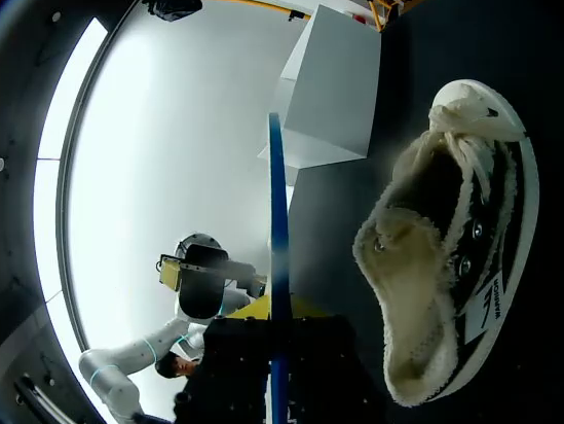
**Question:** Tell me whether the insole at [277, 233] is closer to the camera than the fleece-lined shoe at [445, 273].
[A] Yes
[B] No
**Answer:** B

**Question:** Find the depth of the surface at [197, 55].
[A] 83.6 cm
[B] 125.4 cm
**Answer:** B

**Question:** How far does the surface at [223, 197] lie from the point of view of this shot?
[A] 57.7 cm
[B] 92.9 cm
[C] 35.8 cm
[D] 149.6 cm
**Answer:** D

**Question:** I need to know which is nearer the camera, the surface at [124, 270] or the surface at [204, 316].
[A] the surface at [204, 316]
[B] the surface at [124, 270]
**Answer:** A

